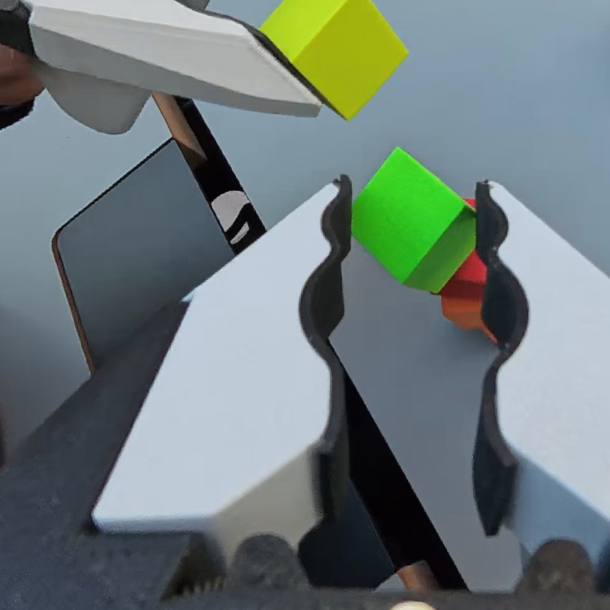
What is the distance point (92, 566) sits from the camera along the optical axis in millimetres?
68

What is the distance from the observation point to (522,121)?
0.791ft

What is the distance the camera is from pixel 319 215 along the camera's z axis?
0.116 meters

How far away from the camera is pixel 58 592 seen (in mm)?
66

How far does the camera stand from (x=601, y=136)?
0.726 feet

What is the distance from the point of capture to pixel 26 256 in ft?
1.252

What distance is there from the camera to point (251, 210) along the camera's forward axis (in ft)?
1.041
